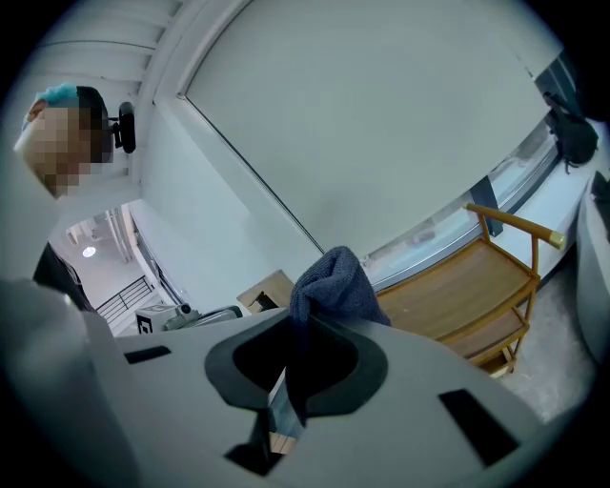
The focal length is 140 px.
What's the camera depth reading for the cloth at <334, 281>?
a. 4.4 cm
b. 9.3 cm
b
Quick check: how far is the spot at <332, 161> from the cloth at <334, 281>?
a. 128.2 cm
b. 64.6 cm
b
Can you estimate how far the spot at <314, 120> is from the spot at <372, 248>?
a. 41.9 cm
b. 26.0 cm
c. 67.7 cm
c
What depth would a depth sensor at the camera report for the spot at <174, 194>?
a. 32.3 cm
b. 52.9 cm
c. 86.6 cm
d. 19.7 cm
c
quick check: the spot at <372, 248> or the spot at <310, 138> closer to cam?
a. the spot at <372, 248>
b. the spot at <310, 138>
b
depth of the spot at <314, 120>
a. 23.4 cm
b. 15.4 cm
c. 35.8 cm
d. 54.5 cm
d
